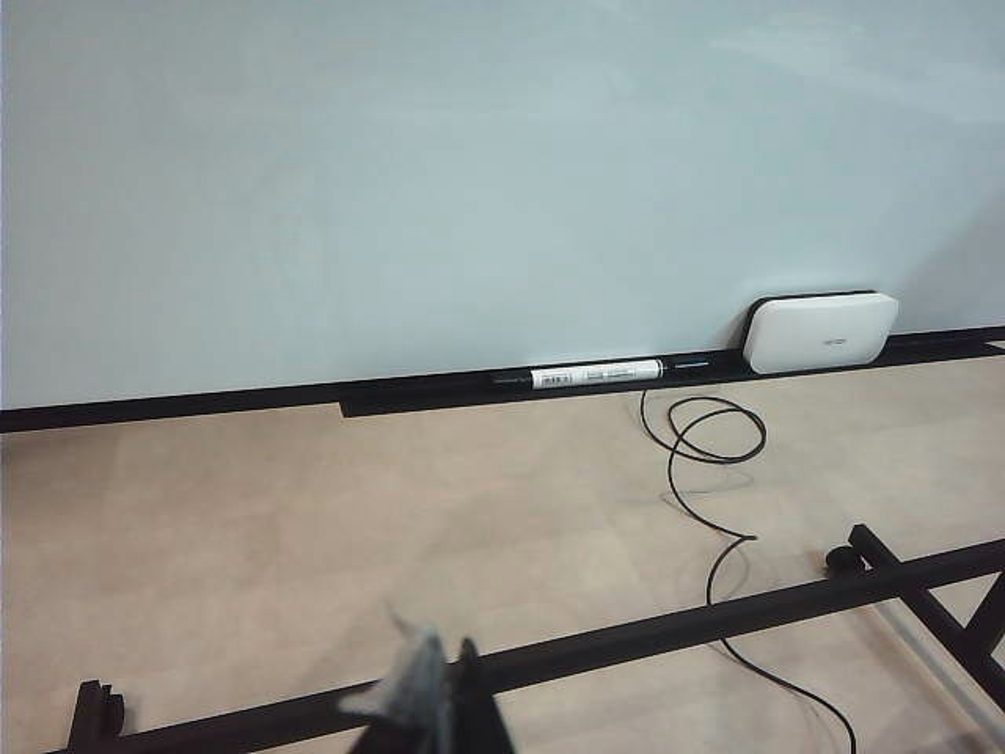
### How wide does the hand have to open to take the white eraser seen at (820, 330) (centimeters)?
6.3 centimeters

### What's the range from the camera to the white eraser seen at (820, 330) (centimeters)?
56.3 centimeters

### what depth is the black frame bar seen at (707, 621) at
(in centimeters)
79.5 centimeters

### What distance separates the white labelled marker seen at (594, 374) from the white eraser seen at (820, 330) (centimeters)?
18.5 centimeters

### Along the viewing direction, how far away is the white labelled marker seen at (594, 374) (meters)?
0.540 meters

